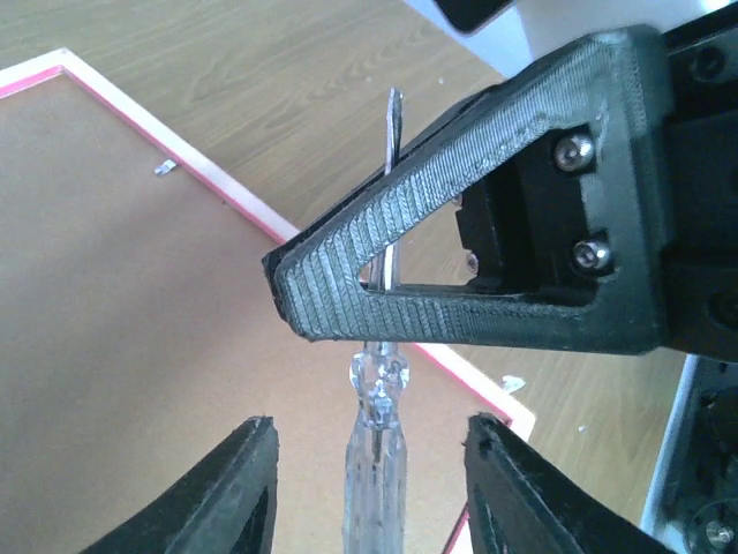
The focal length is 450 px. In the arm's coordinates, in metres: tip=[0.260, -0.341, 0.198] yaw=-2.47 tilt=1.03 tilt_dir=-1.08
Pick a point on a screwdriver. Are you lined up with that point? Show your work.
Screwdriver: pixel (381, 372)
Where the gripper would land if it went straight down: (363, 449)
Error right in the picture ≈ 0.001 m
Error up in the picture ≈ 0.014 m
Picture right, in the arm's axes = (cos(yaw), sin(yaw)) = (cos(-2.47), sin(-2.47)) = (-0.783, -0.622)
Picture up, in the arm's axes = (-sin(yaw), cos(yaw)) = (0.622, -0.783)
Move = error right × picture right + error up × picture up = 0.001 × (-0.783, -0.622) + 0.014 × (0.622, -0.783) = (0.008, -0.012) m
Goal = tip + move = (0.260, -0.341) + (0.008, -0.012) = (0.268, -0.353) m
Distance to move = √(0.008² + (-0.012)²) = 0.014 m
Lined up (within 0.02 m)? 0.014 < 0.02, so yes
